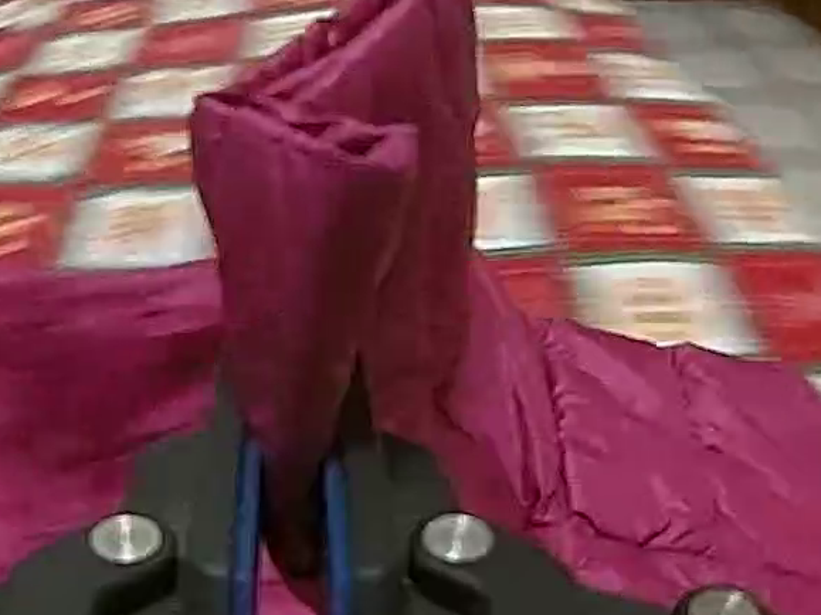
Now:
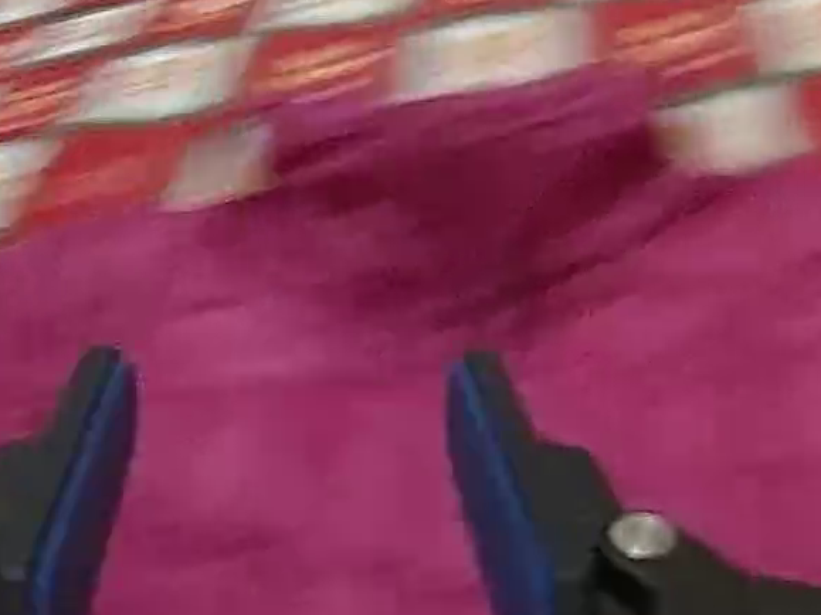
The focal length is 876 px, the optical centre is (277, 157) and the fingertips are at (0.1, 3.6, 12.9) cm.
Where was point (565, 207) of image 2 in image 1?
[152, 386]
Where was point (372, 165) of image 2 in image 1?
[1, 334]
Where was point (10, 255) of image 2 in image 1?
out of view
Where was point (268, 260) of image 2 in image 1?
out of view
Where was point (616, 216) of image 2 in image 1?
[191, 396]
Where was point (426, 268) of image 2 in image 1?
[31, 432]
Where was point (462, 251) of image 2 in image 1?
[59, 422]
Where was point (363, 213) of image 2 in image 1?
out of view
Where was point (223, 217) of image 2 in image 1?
out of view
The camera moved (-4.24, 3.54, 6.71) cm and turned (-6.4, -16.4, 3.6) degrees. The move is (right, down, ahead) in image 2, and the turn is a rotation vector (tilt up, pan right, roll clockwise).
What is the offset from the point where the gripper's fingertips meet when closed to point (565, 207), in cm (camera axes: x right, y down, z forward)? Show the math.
Same point in image 1: (152, 386)
Lens distortion: too large to triangulate
Depth by eye ≈ 27.0 cm
Right of the camera ≈ 9.2 cm
Down from the camera ≈ 1.6 cm
Offset = (right, down, depth) - fingertips = (9.2, 1.6, 27.0) - (0.1, 3.6, 12.9) = (9.1, -2.0, 14.1) cm
Between the fingers? no
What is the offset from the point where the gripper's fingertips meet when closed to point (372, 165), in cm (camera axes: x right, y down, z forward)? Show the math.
Same point in image 1: (1, 334)
Lens distortion: too large to triangulate
Depth by eye ≈ 29.8 cm
Right of the camera = (x - centre x) × depth / focal length = (372 - 277) × 29.8 / 876 = 3.2 cm
Down from the camera = (y - centre y) × depth / focal length = (165 - 157) × 29.8 / 876 = 0.3 cm
Offset = (right, down, depth) - fingertips = (3.2, 0.3, 29.8) - (0.1, 3.6, 12.9) = (3.1, -3.3, 16.9) cm
Between the fingers? no
